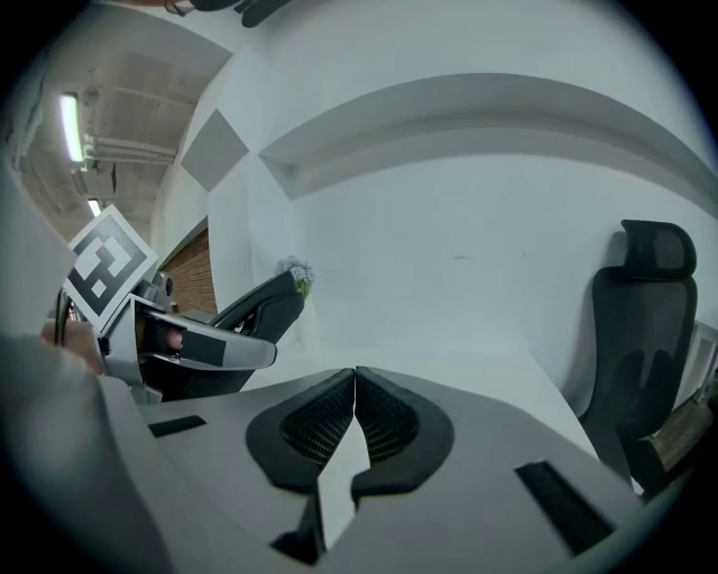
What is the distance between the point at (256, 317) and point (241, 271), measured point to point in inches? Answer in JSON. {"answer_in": 20.0}
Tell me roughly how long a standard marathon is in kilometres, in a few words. About 42.2 kilometres.
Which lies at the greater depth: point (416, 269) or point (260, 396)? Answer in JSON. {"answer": "point (416, 269)"}
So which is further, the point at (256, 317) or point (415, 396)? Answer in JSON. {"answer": "point at (256, 317)"}
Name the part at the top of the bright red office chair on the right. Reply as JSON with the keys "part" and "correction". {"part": "headrest", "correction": "The chair is black, not bright red."}
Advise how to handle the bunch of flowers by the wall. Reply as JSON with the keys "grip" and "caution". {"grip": "Hold it gently low down, around the stems or whatever holds them.", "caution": "Avoid squeezing or brushing the blooms, which could be crushed."}
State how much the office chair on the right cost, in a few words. Can't tell from the photo.
